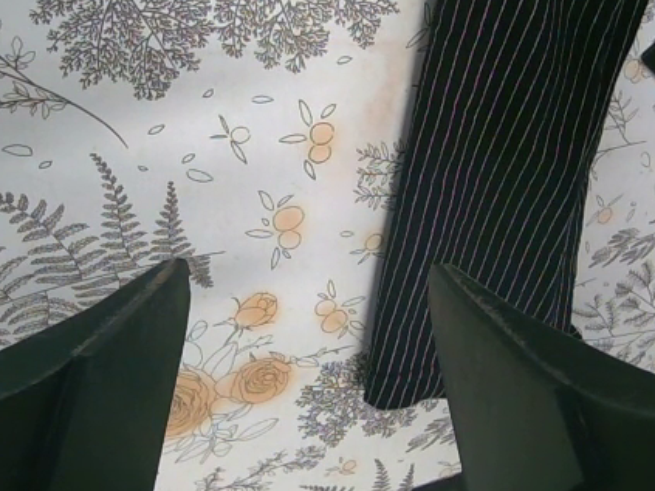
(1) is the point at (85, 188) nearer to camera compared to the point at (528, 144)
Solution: yes
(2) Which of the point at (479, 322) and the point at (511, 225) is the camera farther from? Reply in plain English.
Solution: The point at (511, 225) is farther.
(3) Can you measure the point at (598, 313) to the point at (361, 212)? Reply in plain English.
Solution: Roughly 0.181m.
